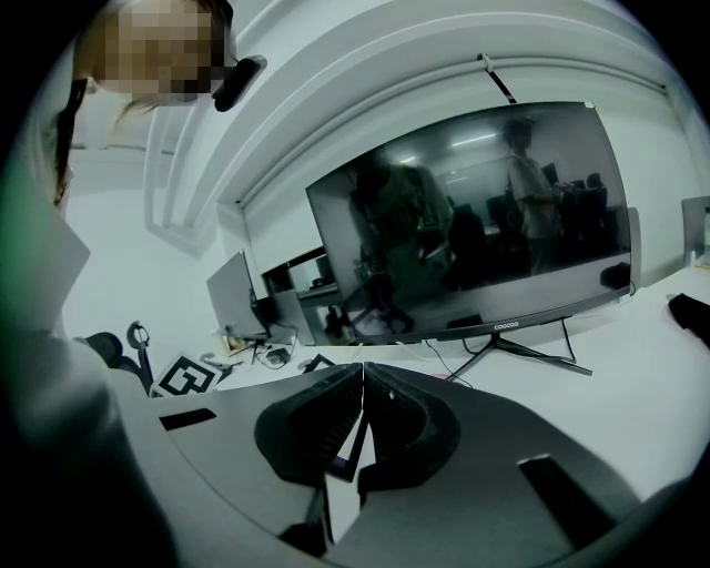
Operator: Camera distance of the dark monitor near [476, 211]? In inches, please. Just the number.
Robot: 8.2
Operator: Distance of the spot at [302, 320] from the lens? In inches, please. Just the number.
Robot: 24.3
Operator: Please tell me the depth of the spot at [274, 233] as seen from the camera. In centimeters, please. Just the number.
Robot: 99.6
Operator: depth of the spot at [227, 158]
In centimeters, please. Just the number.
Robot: 77.0
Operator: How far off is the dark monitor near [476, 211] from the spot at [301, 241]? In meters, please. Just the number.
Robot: 0.879
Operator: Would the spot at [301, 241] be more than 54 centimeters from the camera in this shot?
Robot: Yes.
